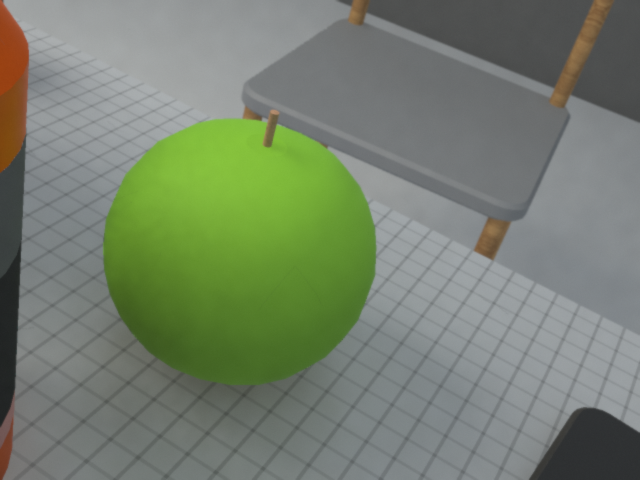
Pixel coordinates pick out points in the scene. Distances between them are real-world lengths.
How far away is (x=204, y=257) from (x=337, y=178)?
0.04 meters

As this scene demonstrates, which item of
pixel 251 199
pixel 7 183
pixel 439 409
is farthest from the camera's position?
pixel 439 409

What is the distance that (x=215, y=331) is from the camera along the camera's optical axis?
0.702 feet

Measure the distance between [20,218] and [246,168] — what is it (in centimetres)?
6.4

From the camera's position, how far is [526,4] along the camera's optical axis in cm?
264.0

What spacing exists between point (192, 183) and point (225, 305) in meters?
0.03

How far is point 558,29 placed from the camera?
263.6 centimetres

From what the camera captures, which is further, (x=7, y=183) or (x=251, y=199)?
(x=251, y=199)

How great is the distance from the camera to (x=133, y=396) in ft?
0.79

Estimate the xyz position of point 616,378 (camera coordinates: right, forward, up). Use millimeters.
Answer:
(107, 302, -50)

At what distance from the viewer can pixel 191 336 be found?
216mm

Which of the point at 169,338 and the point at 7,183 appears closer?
the point at 7,183

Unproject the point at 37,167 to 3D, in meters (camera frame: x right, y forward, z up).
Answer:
(-0.107, 0.318, 0.028)

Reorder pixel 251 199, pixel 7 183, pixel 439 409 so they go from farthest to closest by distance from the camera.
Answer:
pixel 439 409, pixel 251 199, pixel 7 183

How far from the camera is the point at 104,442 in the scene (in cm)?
22.6

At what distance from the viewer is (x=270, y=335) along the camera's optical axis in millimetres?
216

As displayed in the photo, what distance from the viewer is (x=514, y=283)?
1.096 ft

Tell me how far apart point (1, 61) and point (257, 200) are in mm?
82

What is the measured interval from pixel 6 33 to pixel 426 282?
0.20 meters

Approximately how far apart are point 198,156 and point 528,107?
1.23 meters

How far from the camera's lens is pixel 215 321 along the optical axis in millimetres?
212

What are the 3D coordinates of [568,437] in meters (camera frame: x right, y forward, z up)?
(0.077, 0.259, -0.061)
